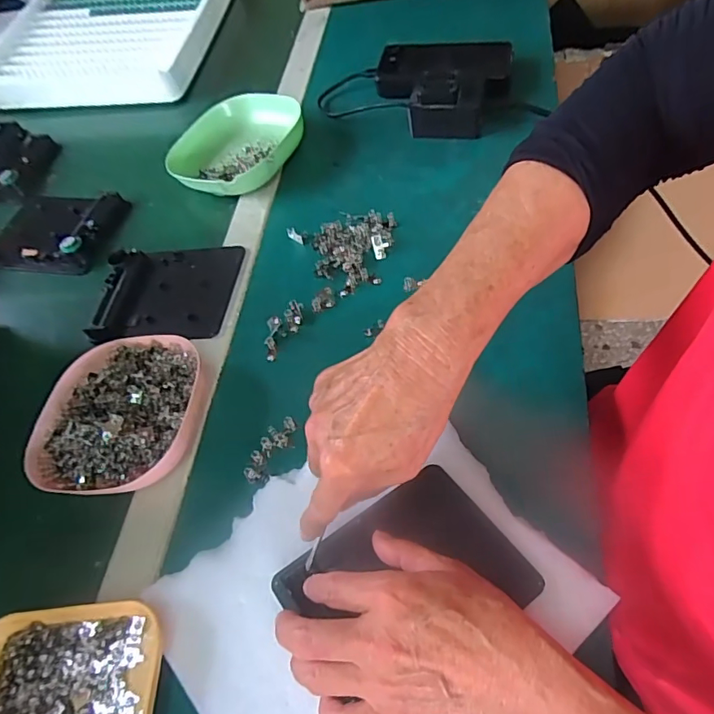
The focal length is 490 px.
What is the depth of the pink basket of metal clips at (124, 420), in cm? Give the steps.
Opposite edges: (38, 415), (198, 415)
Physical size: about 12.7 cm
Apparent size = 198 - 38 = 160 px
Distance from the camera = focal length * physical size / apparent size = 490 * 12.7 / 160 = 38.9 cm
